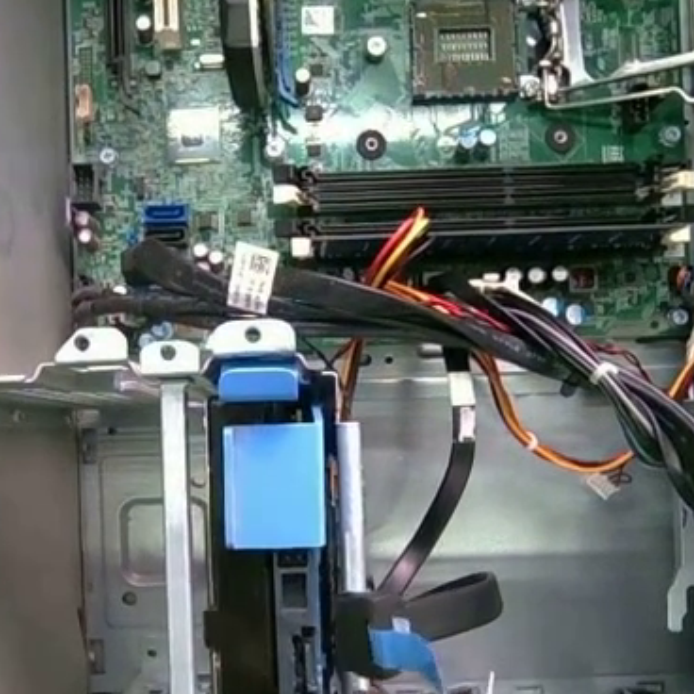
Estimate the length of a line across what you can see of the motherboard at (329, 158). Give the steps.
Physical size ~ 24.2 cm
Opposite edges: (72, 158), (685, 158)
Size in the image = 685 - 72 = 613 px
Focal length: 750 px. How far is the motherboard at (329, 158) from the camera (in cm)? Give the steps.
Depth = focal length * physical size / size in the image = 750 * 24.2 / 613 = 29.6 cm
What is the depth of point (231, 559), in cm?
16.1
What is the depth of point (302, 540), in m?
0.158
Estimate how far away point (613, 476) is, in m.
0.304
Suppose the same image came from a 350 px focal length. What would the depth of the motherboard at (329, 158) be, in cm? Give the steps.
Depth = focal length * physical size / size in the image = 350 * 24.2 / 613 = 13.8 cm
